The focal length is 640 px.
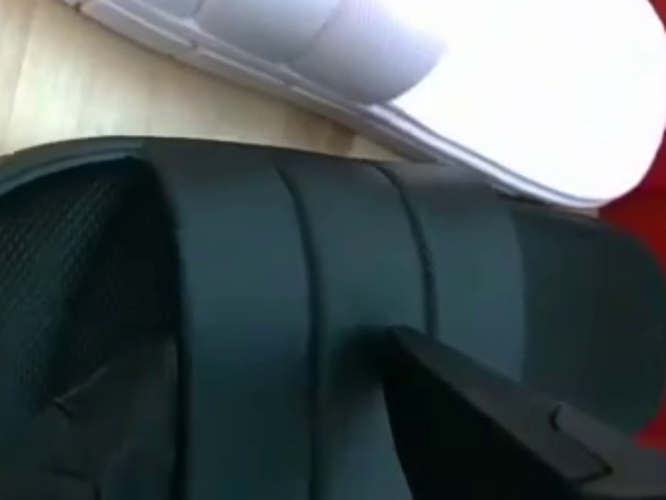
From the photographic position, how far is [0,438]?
9.4cm

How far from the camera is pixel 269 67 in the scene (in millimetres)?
134

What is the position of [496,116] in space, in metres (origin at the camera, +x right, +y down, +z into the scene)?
(0.041, -0.034, 0.173)

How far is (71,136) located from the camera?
13.2 centimetres

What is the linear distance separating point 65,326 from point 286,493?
4.4 cm

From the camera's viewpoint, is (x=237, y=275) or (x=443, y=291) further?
(x=443, y=291)

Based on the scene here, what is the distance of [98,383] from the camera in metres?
0.076

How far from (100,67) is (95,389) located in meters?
0.087

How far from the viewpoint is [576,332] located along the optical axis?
6.97 inches

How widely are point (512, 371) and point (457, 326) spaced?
0.017m

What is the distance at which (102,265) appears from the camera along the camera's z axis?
0.102 meters

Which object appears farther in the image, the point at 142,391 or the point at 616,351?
the point at 616,351

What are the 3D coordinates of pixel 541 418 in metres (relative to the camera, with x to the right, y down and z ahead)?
(0.023, 0.019, 0.076)

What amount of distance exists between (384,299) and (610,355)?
0.108 meters

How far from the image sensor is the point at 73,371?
3.91 inches

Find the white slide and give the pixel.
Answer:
(377,20)

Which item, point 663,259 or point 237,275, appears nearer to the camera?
point 237,275

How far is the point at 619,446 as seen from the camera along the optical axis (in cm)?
7.1
